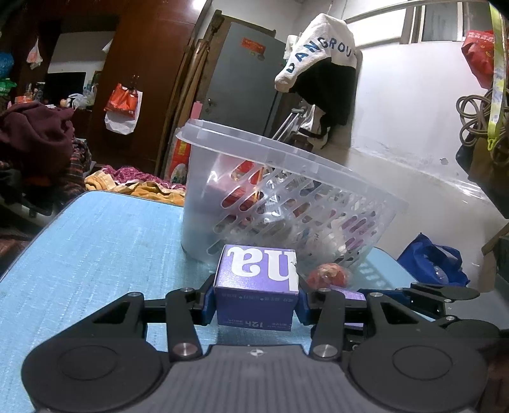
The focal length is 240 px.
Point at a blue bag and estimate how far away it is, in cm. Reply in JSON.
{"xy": [433, 264], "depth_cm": 61.1}
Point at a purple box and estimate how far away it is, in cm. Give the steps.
Pixel: (258, 280)
Endpoints: (214, 284), (298, 291)
Apparent size = √((298 − 214)² + (291 − 284)²) = 84 px
Real size ≈ 4.4 cm
Distance = focal length × real size / apparent size = 240 × 4.4 / 84 = 12.6 cm
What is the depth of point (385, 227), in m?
0.268
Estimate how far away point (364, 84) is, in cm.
107.2
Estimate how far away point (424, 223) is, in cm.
71.0
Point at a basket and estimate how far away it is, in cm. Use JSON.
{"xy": [286, 191], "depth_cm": 21.1}
